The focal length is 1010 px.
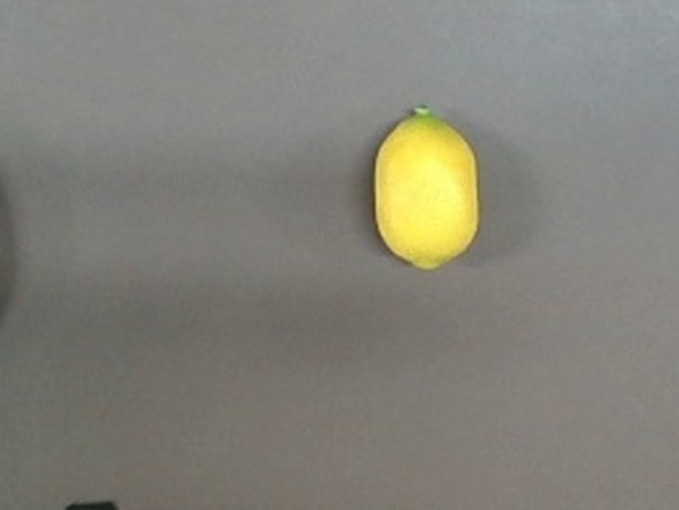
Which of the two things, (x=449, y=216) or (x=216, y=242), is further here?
(x=216, y=242)

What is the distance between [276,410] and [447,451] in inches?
4.33

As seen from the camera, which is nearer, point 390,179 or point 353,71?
point 390,179

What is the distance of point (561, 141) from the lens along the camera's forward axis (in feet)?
1.941

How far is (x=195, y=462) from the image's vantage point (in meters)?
0.667

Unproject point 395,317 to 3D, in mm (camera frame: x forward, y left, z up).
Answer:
(629, -36, -38)

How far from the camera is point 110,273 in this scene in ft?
2.133

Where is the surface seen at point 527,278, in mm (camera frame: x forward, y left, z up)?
(612, -116, -14)

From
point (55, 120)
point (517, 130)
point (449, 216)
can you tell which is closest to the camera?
point (449, 216)

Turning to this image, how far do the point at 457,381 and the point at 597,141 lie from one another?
0.173 metres

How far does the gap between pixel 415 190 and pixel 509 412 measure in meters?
0.171

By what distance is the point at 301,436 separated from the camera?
653mm

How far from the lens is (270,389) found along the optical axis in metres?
0.650

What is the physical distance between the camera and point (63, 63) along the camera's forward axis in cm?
62.7

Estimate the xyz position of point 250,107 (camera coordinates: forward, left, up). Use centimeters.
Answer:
(61.6, 5.3, 9.0)

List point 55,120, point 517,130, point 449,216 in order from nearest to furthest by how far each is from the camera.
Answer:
1. point 449,216
2. point 517,130
3. point 55,120

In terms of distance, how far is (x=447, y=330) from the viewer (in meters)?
0.626

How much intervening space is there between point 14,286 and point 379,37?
275mm

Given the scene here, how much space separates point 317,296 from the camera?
634mm

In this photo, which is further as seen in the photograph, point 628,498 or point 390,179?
point 628,498

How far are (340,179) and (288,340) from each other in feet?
0.347

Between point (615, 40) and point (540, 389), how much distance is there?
0.220 m

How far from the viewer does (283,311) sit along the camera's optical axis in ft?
2.095
